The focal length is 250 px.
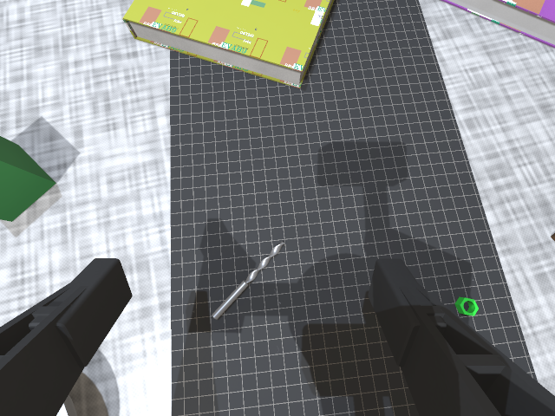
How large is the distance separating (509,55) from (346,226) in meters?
0.20

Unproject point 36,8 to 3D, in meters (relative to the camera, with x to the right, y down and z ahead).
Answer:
(-0.205, -0.170, 0.215)

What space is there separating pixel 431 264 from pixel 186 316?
159 mm

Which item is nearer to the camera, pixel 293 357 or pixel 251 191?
pixel 293 357

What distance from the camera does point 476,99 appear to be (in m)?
0.19

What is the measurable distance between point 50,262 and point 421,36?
1.056 feet

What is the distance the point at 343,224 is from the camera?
6.69 inches

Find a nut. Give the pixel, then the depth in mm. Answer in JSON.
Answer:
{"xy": [471, 304], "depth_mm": 155}

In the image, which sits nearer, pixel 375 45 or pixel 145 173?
pixel 145 173

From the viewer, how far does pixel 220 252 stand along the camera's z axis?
0.17 meters

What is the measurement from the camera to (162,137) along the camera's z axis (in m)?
0.19

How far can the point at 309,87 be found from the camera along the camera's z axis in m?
0.20

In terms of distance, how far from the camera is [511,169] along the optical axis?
0.18 meters

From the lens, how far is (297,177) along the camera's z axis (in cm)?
17.8

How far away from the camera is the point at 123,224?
0.17 meters

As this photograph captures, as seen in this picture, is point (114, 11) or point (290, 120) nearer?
point (290, 120)

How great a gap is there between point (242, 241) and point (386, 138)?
0.419 ft

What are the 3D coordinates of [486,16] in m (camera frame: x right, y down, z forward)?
(0.176, -0.160, 0.212)
